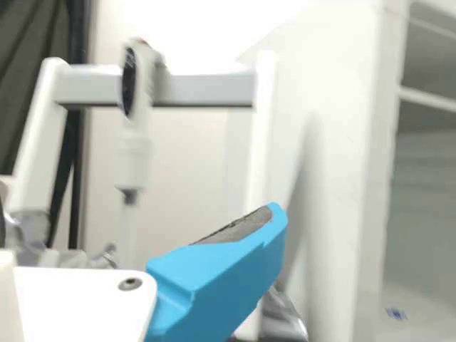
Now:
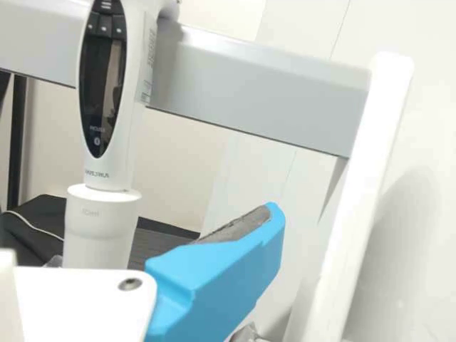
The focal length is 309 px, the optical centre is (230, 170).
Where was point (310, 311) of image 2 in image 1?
[250, 180]
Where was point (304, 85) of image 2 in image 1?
[230, 72]
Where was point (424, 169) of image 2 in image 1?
[317, 110]
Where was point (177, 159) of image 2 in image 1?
[205, 215]
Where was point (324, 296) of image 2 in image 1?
[255, 169]
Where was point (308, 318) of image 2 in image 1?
[250, 184]
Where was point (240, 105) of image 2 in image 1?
[201, 89]
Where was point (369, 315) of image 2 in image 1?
[313, 212]
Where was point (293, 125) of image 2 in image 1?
[228, 92]
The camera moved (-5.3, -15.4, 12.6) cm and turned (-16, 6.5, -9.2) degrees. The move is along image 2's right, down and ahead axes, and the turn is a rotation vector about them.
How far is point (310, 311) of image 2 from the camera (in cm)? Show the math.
Match in image 1: (250, 180)
Lens distortion: small
With the camera's turn undone = (250, 180) rotated by (16, -6.5, 9.2) degrees = (220, 93)
Disparity in y = 93 - 311 = -218 px
Pixels from centre = 93 - 170 = -77 px
Depth = (focal length * move down - pixels from centre * move ahead) / disparity = (309 * (-15.4) - (-77) * 12.6) / (-218) = (-4758.6 - (-970.2)) / (-218) = -3788.4 / (-218) = 17.4 cm
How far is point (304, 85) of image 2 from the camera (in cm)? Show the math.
Match in image 1: (230, 72)
Lens distortion: small
With the camera's turn undone = (230, 72) rotated by (16, -6.5, 9.2) degrees = (218, -37)
Disparity in y = -37 - 85 = -122 px
Pixels from centre = -37 - 170 = -207 px
Depth = (focal length * move down - pixels from centre * move ahead) / disparity = (309 * (-15.4) - (-207) * 12.6) / (-122) = (-4758.6 - (-2608.2)) / (-122) = -2150.4 / (-122) = 17.6 cm
